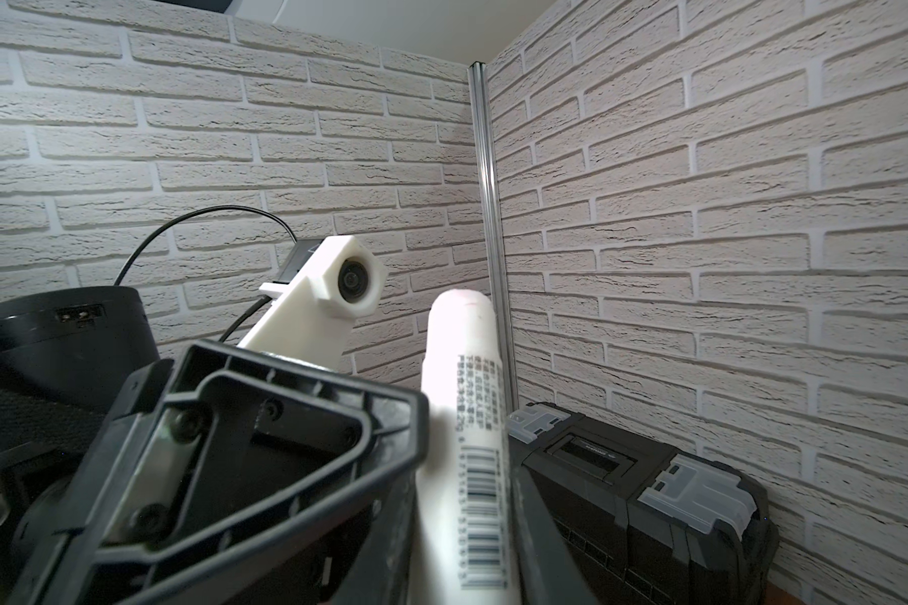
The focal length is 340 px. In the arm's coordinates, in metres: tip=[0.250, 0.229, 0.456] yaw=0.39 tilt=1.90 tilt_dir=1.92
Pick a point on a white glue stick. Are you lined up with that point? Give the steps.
White glue stick: pixel (462, 559)
Where the gripper would land, going straight down: (469, 490)
Gap right in the picture ≈ -0.001 m
Gap up in the picture ≈ -0.026 m
Picture right, in the arm's axes = (cos(yaw), sin(yaw)) = (cos(0.39), sin(0.39)) = (0.925, 0.380)
Picture up, in the arm's axes = (-sin(yaw), cos(yaw)) = (-0.380, 0.925)
Move = gap right * picture right + gap up * picture up = -0.001 * (0.925, 0.380) + (-0.026) * (-0.380, 0.925) = (0.009, -0.024) m
Goal = tip + move = (0.250, 0.229) + (0.009, -0.024) = (0.259, 0.205) m
Length of the move = sqrt(0.009^2 + (-0.024)^2) = 0.026 m
Lined up (within 0.02 m)? 0.026 >= 0.02, so no
